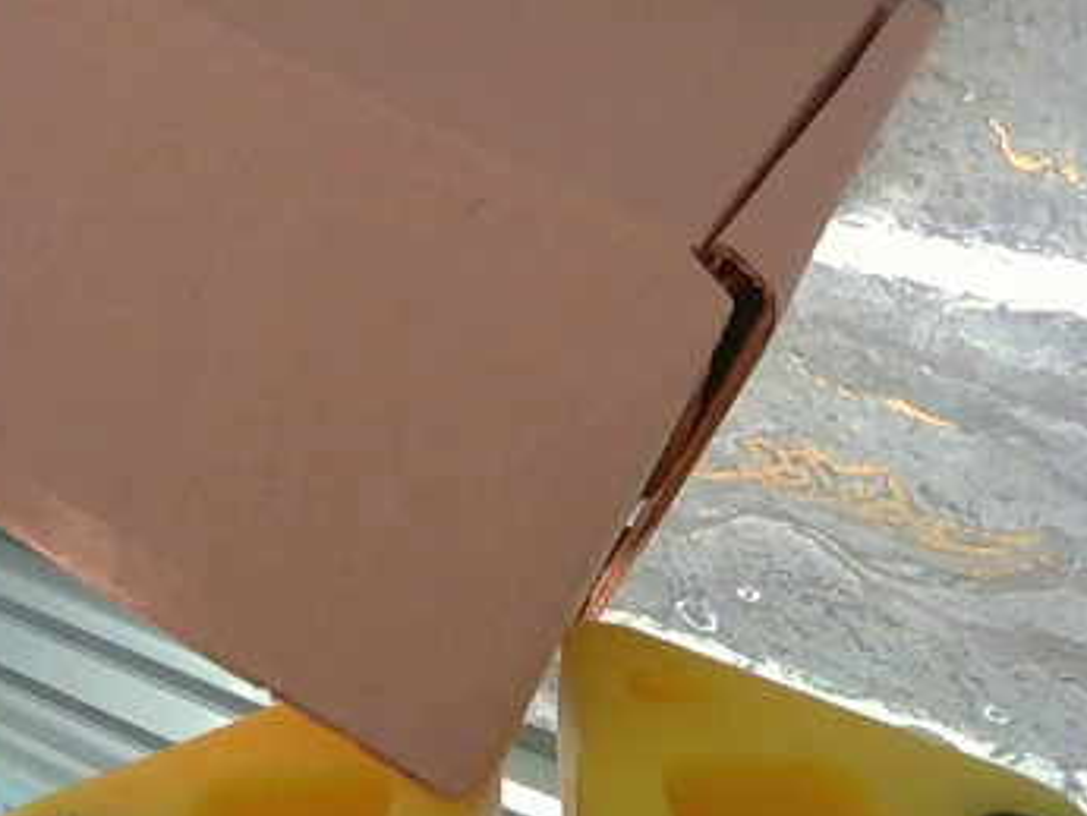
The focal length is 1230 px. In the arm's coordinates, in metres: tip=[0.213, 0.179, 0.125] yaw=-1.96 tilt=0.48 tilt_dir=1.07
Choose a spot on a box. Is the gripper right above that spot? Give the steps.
Box: pixel (133, 190)
Where the gripper would land: (866, 194)
Gap right in the picture ≈ -0.029 m
Gap up in the picture ≈ 0.037 m
Picture right, in the arm's axes = (cos(yaw), sin(yaw)) = (cos(-1.96), sin(-1.96)) = (-0.379, -0.925)
Picture up, in the arm's axes = (-sin(yaw), cos(yaw)) = (0.925, -0.379)
Move = gap right × picture right + gap up × picture up = -0.029 × (-0.379, -0.925) + 0.037 × (0.925, -0.379) = (0.045, 0.013) m
Goal = tip + move = (0.213, 0.179) + (0.045, 0.013) = (0.258, 0.192) m
Distance to move = √(0.045² + 0.013²) = 0.047 m
Lined up (within 0.02 m)? 0.047 ≥ 0.02, so no
